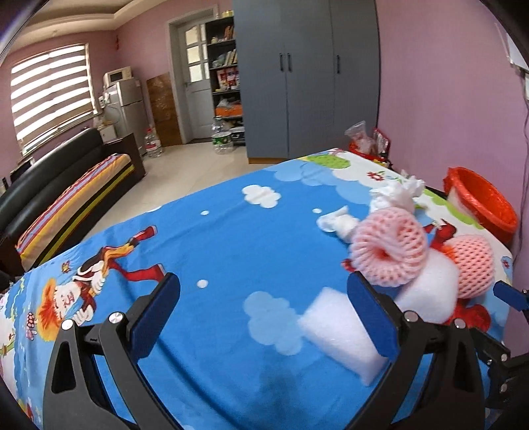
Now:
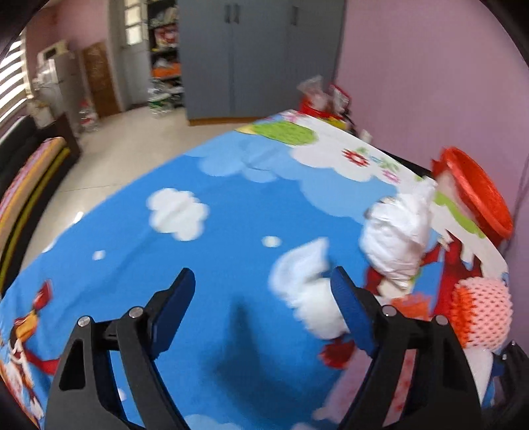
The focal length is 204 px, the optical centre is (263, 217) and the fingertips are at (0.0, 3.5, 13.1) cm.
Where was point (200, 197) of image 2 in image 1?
[275, 189]
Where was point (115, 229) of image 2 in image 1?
[217, 201]
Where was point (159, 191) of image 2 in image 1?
[248, 186]
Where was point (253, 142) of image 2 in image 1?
[307, 165]
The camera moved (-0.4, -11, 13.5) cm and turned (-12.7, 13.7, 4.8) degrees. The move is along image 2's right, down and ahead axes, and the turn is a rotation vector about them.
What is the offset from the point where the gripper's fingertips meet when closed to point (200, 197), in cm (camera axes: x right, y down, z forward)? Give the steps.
In image 1: (275, 189)
Lens distortion: small
With the camera's turn undone = (275, 189) rotated by (12.7, -13.7, -4.8) degrees = (220, 141)
Parallax in y = 141 - 197 = -56 px
Pixels from centre = 141 - 217 = -76 px
Depth = (focal length × move down - pixels from centre × move ahead) / parallax = (204 × (-11) - (-76) × 13.5) / (-56) = (-2244 - (-1026)) / (-56) = -1218 / (-56) = 21.8 cm
Right of the camera ≈ -7.1 cm
Down from the camera ≈ -2.2 cm
From the fingertips = (right, down, depth) - fingertips = (-7.1, -2.2, 21.8) - (0.0, 3.5, 13.1) = (-7.1, -5.7, 8.7) cm
Would closing now pinch that exact spot? no
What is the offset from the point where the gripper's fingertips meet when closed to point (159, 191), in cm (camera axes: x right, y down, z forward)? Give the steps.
In image 1: (248, 186)
Lens distortion: large, but it mostly cancels out here
With the camera's turn undone = (248, 186) rotated by (12.7, -13.7, -4.8) degrees = (189, 138)
Parallax in y = 138 - 191 = -53 px
Pixels from centre = 138 - 217 = -79 px
Depth = (focal length × move down - pixels from centre × move ahead) / parallax = (204 × (-11) - (-79) × 13.5) / (-53) = (-2244 - (-1066.5)) / (-53) = -1177.5 / (-53) = 22.2 cm
Right of the camera ≈ -12.6 cm
Down from the camera ≈ -3.1 cm
From the fingertips = (right, down, depth) - fingertips = (-12.6, -3.1, 22.2) - (0.0, 3.5, 13.1) = (-12.6, -6.6, 9.1) cm
Would closing now pinch that exact spot? no
